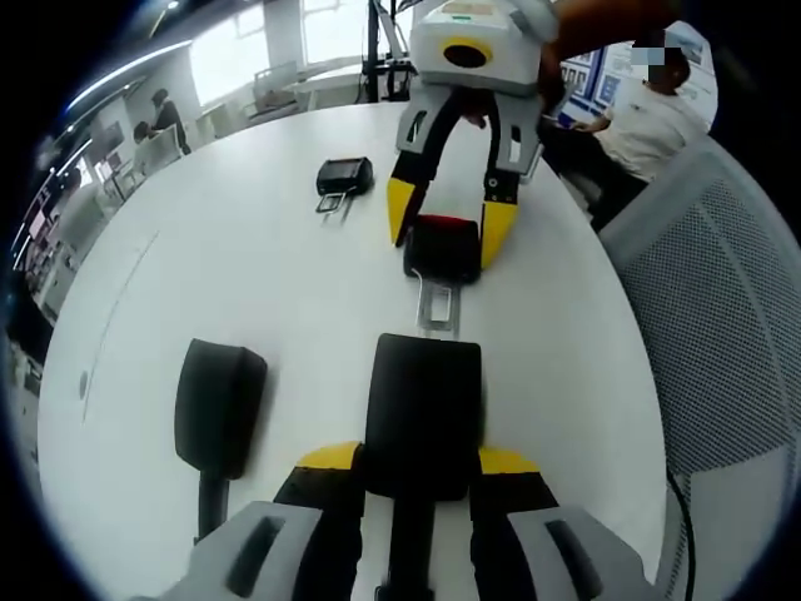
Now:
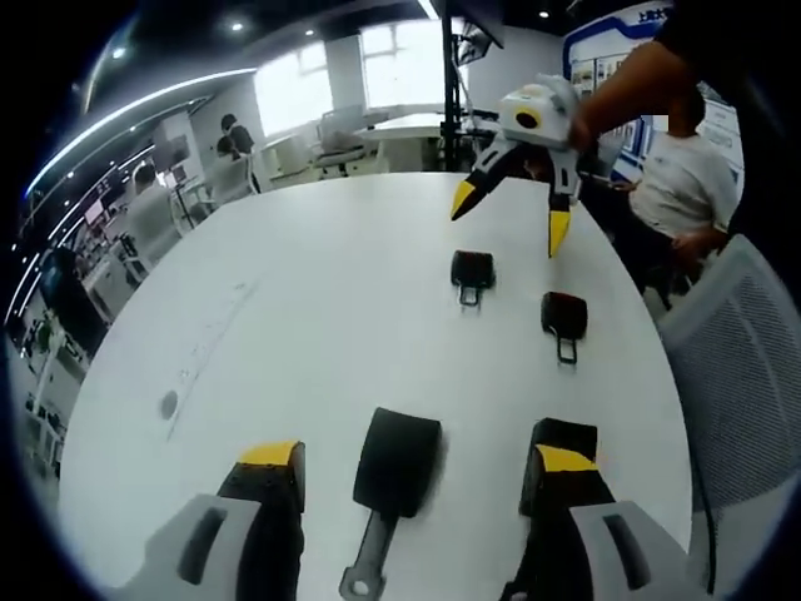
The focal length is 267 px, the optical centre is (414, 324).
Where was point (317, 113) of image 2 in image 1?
[252, 75]
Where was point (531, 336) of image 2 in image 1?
hidden
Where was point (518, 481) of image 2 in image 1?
hidden
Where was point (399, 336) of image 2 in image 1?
[256, 259]
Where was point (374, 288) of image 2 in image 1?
[246, 217]
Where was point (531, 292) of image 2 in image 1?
hidden
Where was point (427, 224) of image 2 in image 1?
[321, 148]
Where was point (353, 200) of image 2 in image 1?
[256, 143]
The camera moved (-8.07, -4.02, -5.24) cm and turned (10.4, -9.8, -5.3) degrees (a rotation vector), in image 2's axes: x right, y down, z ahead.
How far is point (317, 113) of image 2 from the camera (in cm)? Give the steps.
Match in image 1: (252, 75)
Lens distortion: too large to triangulate
Estimated depth ≈ 315.6 cm
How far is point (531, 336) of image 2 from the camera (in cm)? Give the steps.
Match in image 1: hidden, so can't triangulate
Estimated depth ≈ 26.1 cm
